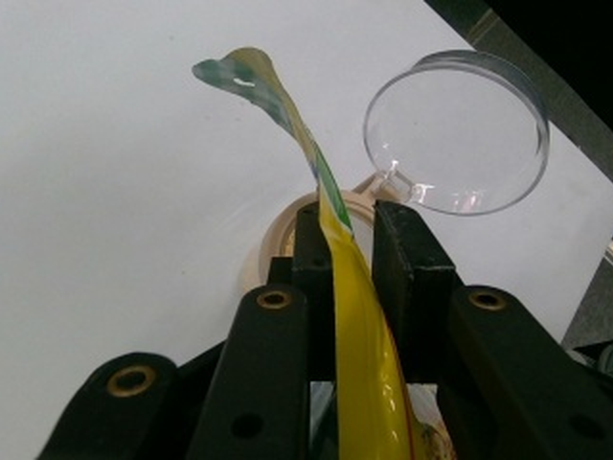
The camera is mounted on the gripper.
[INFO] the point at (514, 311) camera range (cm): 7.1
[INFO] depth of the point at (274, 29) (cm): 34.6
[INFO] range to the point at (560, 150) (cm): 40.6
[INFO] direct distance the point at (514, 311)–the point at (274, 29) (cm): 33.5
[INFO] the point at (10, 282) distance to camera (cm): 24.7
